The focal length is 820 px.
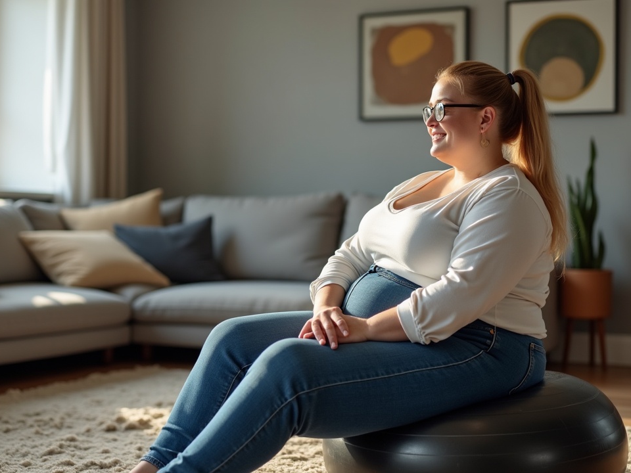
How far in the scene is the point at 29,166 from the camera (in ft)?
15.9

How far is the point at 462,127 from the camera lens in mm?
1788

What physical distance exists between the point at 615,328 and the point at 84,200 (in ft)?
9.87

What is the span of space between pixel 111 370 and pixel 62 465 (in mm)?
1518

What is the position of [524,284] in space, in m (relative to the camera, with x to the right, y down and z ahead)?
(0.44, 0.10, 1.70)

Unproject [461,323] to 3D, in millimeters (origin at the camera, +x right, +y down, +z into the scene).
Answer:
(286, 170, 1597)

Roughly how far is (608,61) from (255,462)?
3333mm

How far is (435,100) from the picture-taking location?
1806 mm

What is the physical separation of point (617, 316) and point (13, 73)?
3657 mm

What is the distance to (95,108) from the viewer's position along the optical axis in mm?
4824

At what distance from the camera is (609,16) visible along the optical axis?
4072 mm

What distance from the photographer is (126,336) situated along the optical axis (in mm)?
3831

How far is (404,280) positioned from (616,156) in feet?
8.94

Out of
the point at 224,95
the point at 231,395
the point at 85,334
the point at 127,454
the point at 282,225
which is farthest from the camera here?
the point at 224,95

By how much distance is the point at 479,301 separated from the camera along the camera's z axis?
158 cm

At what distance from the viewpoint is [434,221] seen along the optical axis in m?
1.72

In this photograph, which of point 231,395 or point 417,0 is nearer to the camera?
point 231,395

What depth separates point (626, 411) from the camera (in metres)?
3.03

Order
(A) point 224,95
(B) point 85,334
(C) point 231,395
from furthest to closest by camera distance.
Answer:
(A) point 224,95 → (B) point 85,334 → (C) point 231,395

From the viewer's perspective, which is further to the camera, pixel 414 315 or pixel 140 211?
pixel 140 211

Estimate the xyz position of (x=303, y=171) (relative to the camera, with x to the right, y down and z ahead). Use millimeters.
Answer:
(-71, -383, 4795)

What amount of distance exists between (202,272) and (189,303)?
44 centimetres

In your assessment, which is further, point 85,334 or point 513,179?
point 85,334
